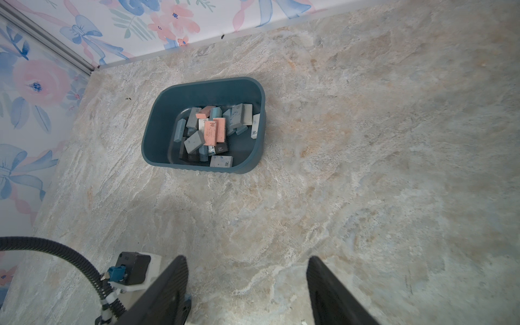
- What distance lies between the grey speckled eraser near x=194, y=142 and the tips of the gripper?
(A) 49.4 cm (B) 85.4 cm (C) 28.6 cm
- C
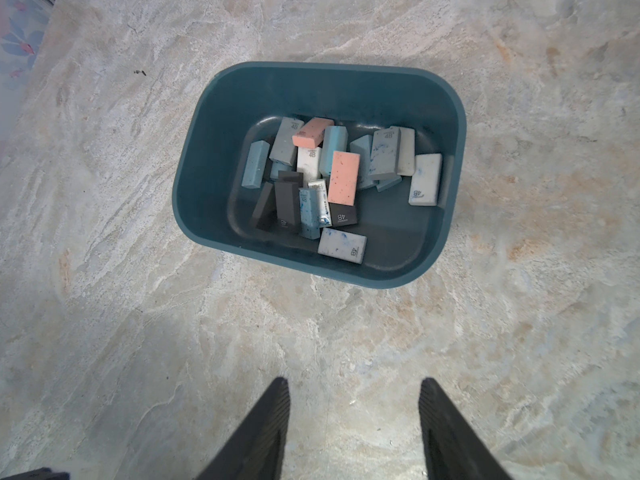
- What distance lies between the blue eraser near x=259, y=148 and the tips of the gripper?
(A) 46.9 cm (B) 172.5 cm (C) 89.9 cm (D) 24.4 cm
- D
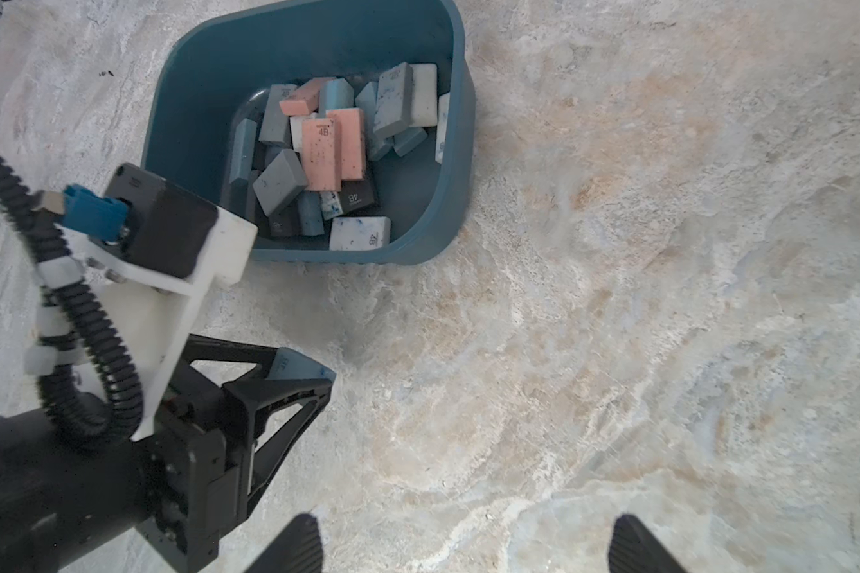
- What distance lies between the blue eraser near x=339, y=93 and the tips of the gripper?
(A) 15.8 cm (B) 57.8 cm (C) 30.2 cm
- C
